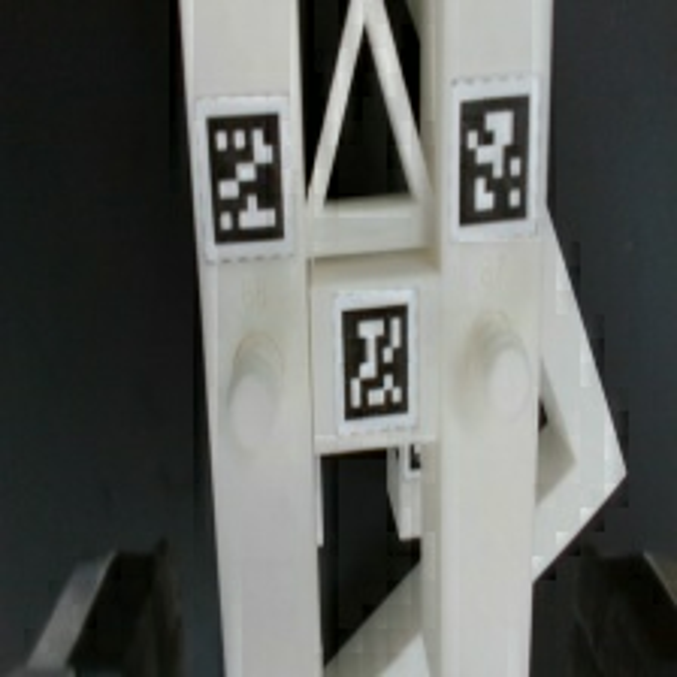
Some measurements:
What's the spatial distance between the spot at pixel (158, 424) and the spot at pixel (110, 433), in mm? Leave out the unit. 25
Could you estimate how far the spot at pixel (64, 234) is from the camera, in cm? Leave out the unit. 23.2
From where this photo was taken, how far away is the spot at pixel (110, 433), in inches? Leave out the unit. 9.8
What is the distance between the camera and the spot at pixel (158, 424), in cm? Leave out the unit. 25.0
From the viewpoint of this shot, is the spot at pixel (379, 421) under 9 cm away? Nope
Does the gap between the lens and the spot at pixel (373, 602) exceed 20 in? Nope
